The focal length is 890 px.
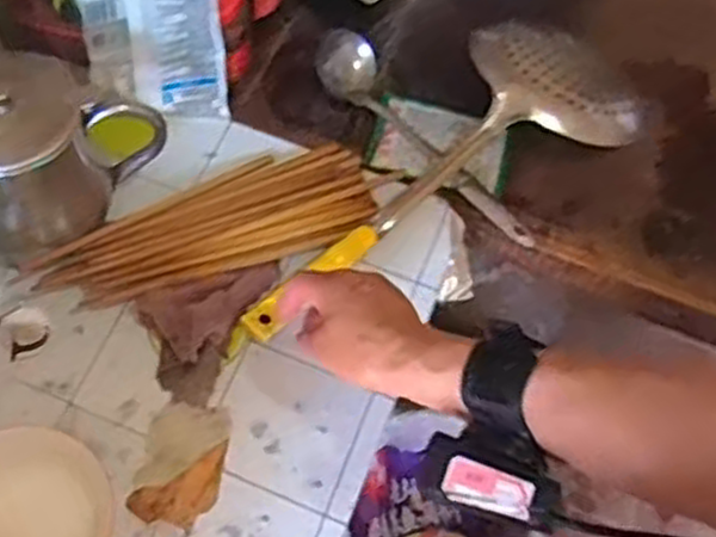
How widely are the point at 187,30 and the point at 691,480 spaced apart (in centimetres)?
50.5

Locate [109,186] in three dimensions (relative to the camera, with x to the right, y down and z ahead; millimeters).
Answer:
(-195, -64, 678)

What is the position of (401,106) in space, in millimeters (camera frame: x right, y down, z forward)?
(38, -148, 827)

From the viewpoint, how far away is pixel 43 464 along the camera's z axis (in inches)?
22.72

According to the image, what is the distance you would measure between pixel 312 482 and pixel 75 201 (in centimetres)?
28.1

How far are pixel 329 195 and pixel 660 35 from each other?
0.44m

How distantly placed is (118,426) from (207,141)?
0.26 metres

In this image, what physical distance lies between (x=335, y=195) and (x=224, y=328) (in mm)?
153

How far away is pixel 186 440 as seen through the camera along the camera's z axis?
63.0cm

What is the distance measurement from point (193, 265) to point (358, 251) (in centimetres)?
12.7

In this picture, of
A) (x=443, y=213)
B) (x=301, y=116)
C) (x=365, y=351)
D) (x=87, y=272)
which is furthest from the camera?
(x=301, y=116)

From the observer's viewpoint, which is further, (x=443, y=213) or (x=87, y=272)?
(x=443, y=213)

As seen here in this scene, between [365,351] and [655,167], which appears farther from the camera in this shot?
[655,167]

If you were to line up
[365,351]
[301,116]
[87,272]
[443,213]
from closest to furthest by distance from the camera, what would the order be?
[365,351] → [87,272] → [443,213] → [301,116]

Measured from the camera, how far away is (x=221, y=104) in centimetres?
76.7

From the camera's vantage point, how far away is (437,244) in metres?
0.74

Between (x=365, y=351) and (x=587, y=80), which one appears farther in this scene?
(x=587, y=80)

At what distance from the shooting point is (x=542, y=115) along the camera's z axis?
0.77 m

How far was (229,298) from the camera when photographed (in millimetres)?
658

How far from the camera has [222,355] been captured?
0.66m

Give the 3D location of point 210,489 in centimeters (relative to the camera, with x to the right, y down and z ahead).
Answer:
(-10.4, 15.5, 61.5)

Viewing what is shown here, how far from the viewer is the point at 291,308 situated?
0.58m

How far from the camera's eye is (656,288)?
781 millimetres
